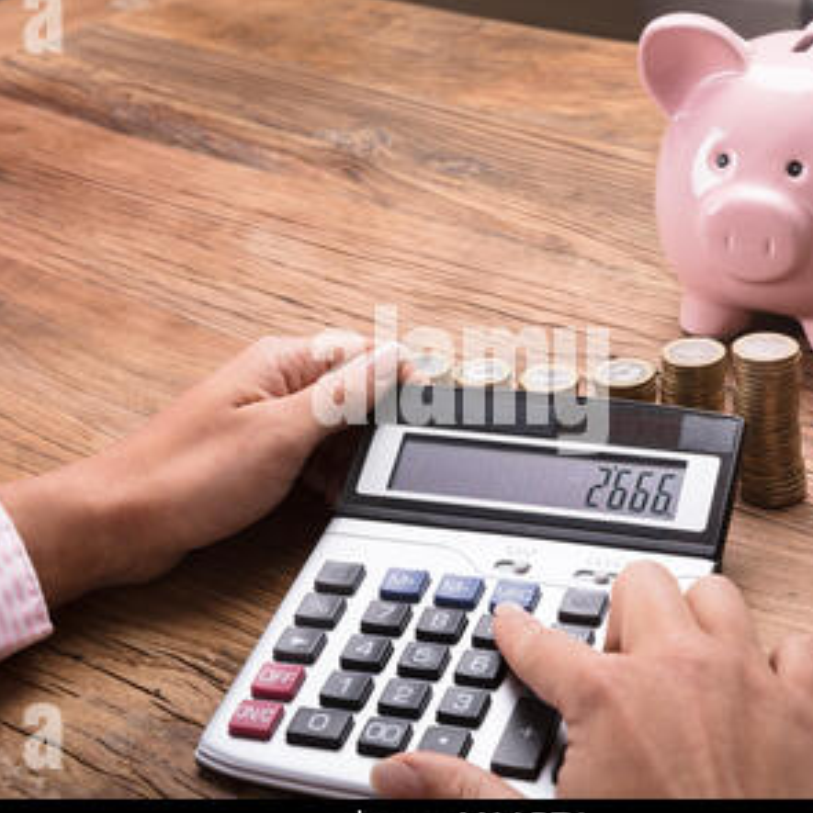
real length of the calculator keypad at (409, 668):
9 cm
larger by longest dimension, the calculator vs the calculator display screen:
The calculator
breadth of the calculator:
11 cm
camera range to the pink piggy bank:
76 cm
